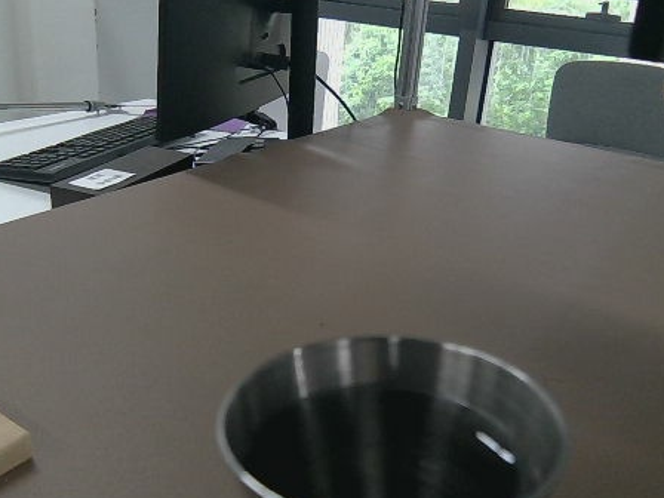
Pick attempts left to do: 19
Which of the spot at x=577, y=114 and the spot at x=400, y=107 is at the greater distance from the camera? The spot at x=577, y=114
Using depth, how far is the cup near x=389, y=463 from the spot at x=271, y=420 in cm? 2.3 centimetres
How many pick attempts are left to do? There are 19 pick attempts left to do.
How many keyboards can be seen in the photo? one keyboard
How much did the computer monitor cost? The photo can't show what the monitor cost, so I can't tell.
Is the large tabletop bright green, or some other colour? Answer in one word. Brown
Work out how far the spot at x=602, y=174 is from the camera's viewpoint. Report lengths in cm. 100.8 centimetres
Is the spot at x=372, y=489 at a shallower depth than the spot at x=303, y=165? (Y/N) Y
